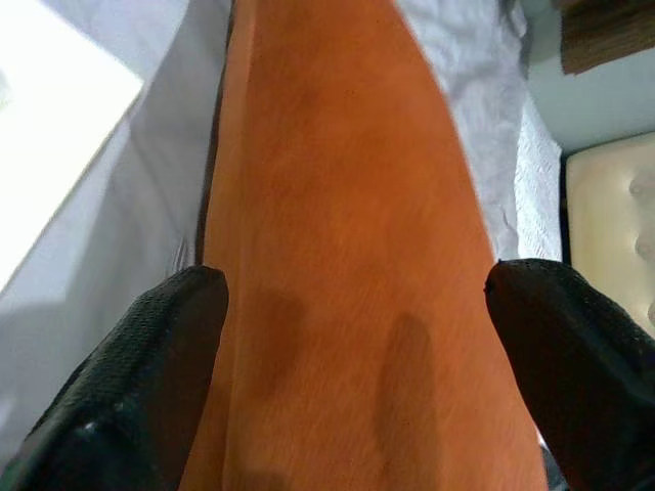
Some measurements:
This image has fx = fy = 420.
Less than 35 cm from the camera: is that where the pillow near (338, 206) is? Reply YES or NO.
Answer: YES.
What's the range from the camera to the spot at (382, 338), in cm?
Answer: 13.6 cm.
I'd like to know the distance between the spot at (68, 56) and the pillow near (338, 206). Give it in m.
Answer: 0.143 m.
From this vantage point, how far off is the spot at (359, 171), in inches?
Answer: 6.9 in.
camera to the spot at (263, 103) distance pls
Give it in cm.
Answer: 19.9 cm.
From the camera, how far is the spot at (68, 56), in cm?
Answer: 18.6 cm.
